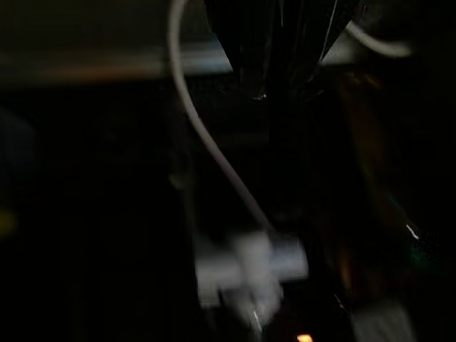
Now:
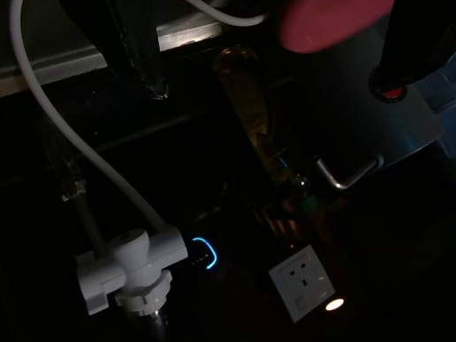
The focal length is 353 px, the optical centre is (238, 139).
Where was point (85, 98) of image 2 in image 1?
[211, 96]
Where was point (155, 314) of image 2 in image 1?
[259, 330]
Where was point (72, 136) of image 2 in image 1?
[198, 127]
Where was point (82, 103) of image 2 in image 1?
[206, 100]
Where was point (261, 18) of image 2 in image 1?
[407, 50]
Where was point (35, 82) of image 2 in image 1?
[177, 70]
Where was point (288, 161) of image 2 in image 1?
[401, 204]
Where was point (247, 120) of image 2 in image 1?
[363, 151]
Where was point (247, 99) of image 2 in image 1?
[367, 130]
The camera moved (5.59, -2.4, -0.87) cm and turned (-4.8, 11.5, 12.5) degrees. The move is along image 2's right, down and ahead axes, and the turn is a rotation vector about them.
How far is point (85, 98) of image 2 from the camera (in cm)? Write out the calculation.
Match in image 1: (211, 96)
Lens distortion: small
Without the rotation = (211, 96) rotated by (4.8, -11.5, -12.5) degrees = (125, 79)
Parallax in x = 125 - 85 = 40 px
Pixels from centre = 125 - 238 = -113 px
Depth = (focal length * move right - pixels from centre * move ahead) / parallax = (353 * 5.59 - (-113) * (-0.87)) / 40 = (1973.27 - 98.31) / 40 = 1874.96 / 40 = 46.9 cm
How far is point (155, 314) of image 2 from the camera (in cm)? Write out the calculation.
Match in image 1: (259, 330)
Lens distortion: small
Without the rotation = (259, 330) rotated by (4.8, -11.5, -12.5) degrees = (225, 292)
Parallax in x = 225 - 155 = 70 px
Pixels from centre = 225 - 238 = -13 px
Depth = (focal length * move right - pixels from centre * move ahead) / parallax = (353 * 5.59 - (-13) * (-0.87)) / 70 = (1973.27 - 11.31) / 70 = 1961.96 / 70 = 28.0 cm
